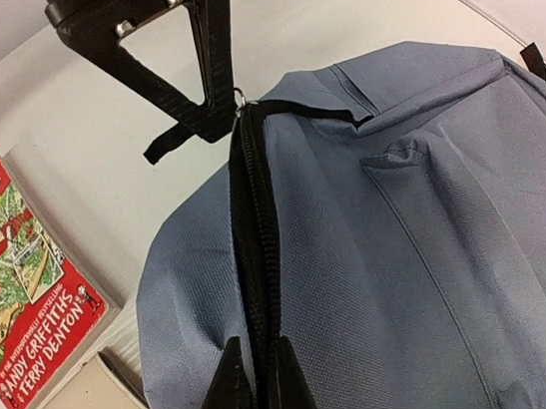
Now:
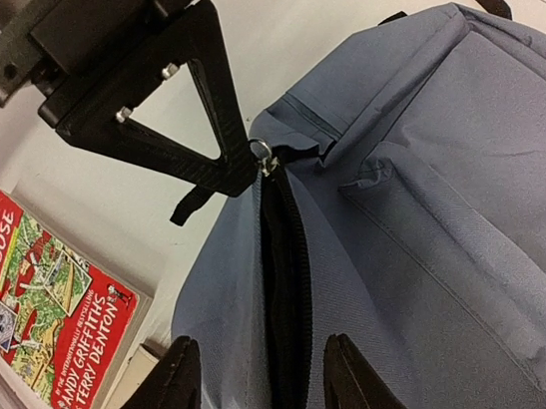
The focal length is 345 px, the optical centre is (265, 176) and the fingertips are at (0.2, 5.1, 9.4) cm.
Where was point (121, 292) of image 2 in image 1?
[90, 296]
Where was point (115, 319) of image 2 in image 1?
[78, 321]
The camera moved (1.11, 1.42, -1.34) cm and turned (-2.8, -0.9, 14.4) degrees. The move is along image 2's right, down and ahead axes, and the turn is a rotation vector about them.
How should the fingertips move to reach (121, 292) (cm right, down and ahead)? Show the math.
Match in image 1: (90, 296)
Lens distortion: too large to triangulate
Estimated depth ~ 21.9 cm
Right of the camera ~ -10.2 cm
Down from the camera ~ 8.2 cm
From the fingertips = (right, down, depth) - fingertips = (-10.2, 8.2, 21.9) - (0.2, 5.1, 9.4) = (-10.4, 3.1, 12.5) cm
Would the fingertips close on that exact spot? no
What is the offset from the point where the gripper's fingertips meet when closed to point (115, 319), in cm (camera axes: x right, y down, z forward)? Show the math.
Match in image 1: (78, 321)
Lens distortion: too large to triangulate
Estimated depth ~ 21.4 cm
Right of the camera ~ -10.6 cm
Down from the camera ~ 10.2 cm
From the fingertips = (right, down, depth) - fingertips = (-10.6, 10.2, 21.4) - (0.2, 5.1, 9.4) = (-10.8, 5.1, 12.0) cm
Would the fingertips close on that exact spot? no
